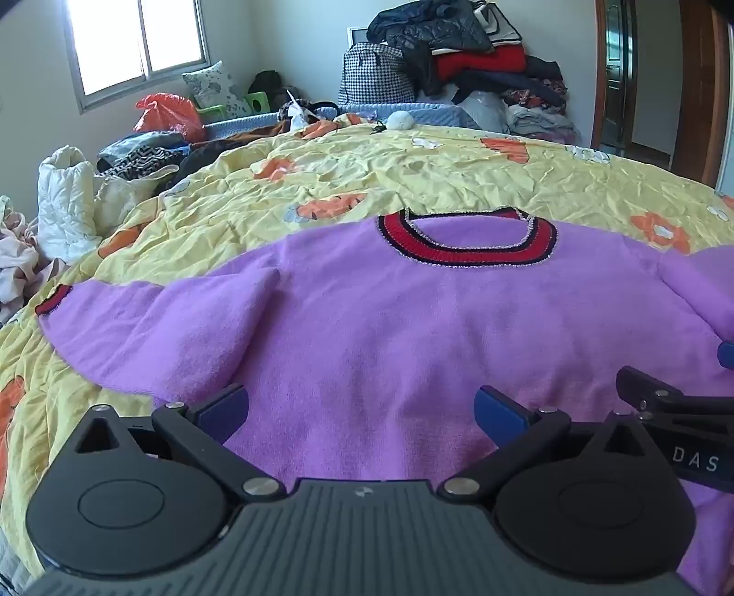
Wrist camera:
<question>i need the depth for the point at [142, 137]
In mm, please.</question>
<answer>886 mm.</answer>
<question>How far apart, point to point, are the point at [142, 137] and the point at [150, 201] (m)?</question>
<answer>0.695 m.</answer>
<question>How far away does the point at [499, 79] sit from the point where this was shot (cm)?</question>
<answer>148.0 cm.</answer>
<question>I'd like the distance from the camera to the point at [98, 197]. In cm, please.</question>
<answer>47.5 cm.</answer>
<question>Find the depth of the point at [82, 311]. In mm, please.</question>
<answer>287 mm.</answer>
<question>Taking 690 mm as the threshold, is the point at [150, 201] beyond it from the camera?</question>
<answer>No.</answer>
